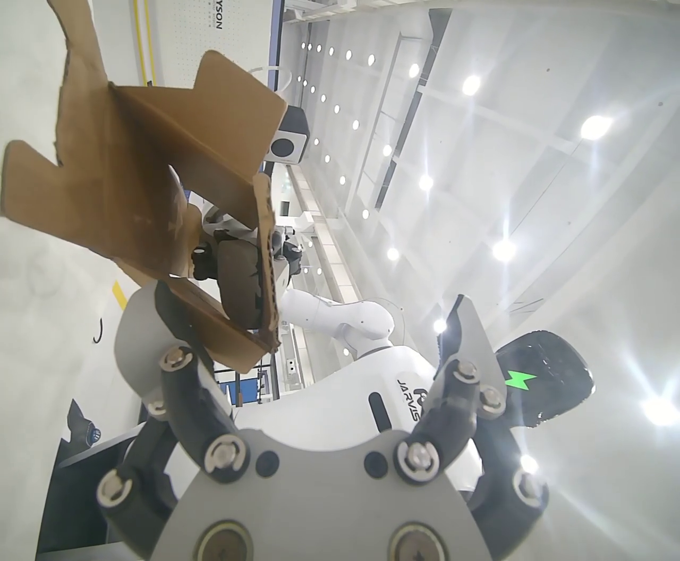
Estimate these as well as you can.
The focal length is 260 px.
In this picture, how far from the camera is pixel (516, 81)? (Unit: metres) 3.40
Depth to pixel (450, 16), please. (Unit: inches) 156
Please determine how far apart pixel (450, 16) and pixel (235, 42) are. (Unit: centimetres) 426
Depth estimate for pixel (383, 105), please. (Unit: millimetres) 5545
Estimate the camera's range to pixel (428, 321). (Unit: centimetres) 513
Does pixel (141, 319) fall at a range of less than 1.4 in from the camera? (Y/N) N
